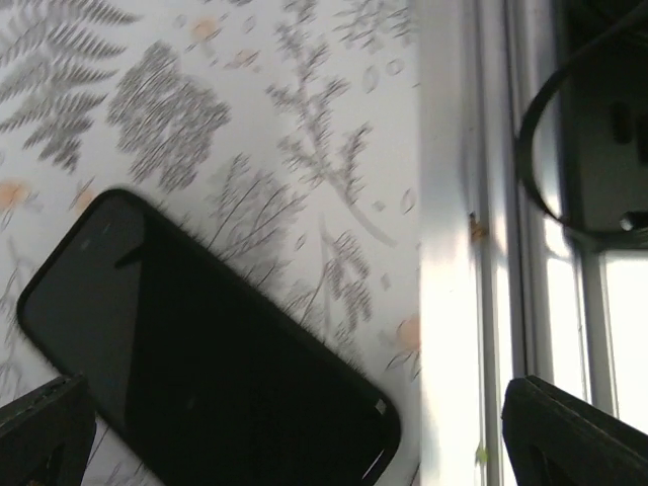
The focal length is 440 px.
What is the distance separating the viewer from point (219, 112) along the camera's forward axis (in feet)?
0.624

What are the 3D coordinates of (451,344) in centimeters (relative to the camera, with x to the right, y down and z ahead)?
(4.5, 3.6, 16.1)

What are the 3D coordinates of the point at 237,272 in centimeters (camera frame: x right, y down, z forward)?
(-3.5, 1.2, 17.4)

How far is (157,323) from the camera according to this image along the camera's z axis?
166 mm

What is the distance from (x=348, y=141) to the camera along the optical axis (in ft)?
0.593

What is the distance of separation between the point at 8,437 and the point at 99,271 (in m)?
0.117

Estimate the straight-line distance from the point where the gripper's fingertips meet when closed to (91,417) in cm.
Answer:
4.6

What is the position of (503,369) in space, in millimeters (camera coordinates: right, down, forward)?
(62, 44, 158)

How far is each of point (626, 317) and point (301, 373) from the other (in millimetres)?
112

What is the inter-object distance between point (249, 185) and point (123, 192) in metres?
0.053

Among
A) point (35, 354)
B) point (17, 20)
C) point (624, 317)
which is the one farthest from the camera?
point (17, 20)

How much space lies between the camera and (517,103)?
0.572 ft

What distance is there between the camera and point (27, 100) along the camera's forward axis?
8.04 inches

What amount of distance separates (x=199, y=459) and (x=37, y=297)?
9.5 cm

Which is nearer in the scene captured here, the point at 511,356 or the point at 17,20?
the point at 511,356

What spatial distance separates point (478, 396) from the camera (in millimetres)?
156

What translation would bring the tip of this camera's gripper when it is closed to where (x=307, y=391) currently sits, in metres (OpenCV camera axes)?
(-0.001, 0.018, 0.060)

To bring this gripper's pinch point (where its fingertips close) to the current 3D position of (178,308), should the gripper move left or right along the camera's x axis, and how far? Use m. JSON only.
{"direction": "left", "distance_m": 0.051}

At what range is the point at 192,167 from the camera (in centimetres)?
18.6

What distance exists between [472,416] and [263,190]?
11.5 cm

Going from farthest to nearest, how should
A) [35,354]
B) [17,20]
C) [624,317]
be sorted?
[17,20] → [35,354] → [624,317]

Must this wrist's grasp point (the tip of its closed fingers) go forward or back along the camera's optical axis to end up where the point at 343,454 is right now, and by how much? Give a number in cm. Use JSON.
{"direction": "forward", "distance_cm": 5.5}

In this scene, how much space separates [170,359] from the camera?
0.163m

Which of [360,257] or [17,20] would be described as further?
[17,20]

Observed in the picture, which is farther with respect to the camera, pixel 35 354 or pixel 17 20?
pixel 17 20

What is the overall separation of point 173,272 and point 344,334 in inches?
2.79

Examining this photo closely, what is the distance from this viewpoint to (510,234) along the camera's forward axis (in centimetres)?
16.6
